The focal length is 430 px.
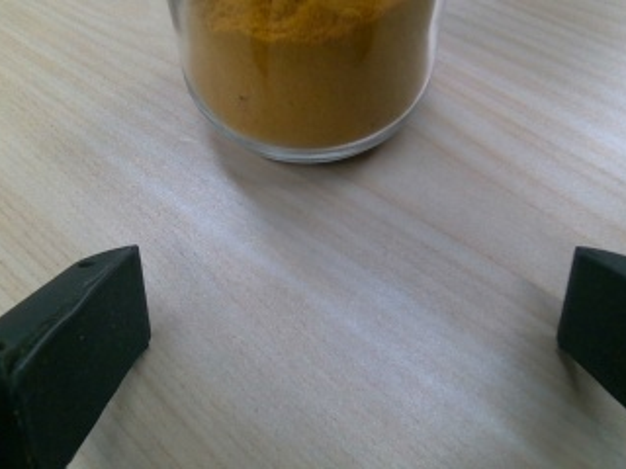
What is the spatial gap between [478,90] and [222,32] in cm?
11.0

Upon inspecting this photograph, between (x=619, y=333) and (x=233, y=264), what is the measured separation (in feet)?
0.345

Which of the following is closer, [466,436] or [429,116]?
[466,436]

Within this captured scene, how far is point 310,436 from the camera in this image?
11.8 centimetres

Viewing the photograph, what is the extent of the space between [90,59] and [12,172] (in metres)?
0.062

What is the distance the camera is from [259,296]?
137 mm

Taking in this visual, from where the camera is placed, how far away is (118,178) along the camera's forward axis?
0.158 meters

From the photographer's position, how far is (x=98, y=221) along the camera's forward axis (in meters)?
0.149

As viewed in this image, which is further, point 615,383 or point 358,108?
point 358,108

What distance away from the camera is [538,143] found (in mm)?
162

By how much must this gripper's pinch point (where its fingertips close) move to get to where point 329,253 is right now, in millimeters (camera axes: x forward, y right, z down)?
(31, -4, 0)

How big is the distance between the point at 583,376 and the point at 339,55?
116mm

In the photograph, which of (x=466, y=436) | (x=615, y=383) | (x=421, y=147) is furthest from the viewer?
(x=421, y=147)

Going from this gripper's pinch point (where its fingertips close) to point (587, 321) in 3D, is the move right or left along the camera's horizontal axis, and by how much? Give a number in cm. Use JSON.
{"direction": "right", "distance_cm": 5.0}

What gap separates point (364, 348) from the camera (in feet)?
0.421

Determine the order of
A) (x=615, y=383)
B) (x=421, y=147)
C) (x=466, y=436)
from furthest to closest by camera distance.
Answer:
1. (x=421, y=147)
2. (x=466, y=436)
3. (x=615, y=383)

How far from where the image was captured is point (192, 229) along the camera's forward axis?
0.485ft

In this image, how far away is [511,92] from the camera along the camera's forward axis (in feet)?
0.572

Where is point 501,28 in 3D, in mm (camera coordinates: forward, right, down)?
(193, 86, -94)

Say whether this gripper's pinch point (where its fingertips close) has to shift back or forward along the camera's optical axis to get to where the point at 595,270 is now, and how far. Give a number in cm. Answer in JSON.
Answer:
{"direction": "back", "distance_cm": 2.5}

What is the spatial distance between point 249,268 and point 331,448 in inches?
2.34

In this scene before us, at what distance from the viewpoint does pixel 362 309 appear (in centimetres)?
13.4

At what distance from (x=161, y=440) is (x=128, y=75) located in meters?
0.146

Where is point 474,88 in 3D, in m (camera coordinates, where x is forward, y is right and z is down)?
(0.176, 0.067, -0.061)

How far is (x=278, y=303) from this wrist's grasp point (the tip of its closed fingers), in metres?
0.034

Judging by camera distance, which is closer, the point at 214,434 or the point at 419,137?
the point at 214,434

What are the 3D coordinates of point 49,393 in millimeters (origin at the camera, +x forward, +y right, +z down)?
(68, -42, 26)
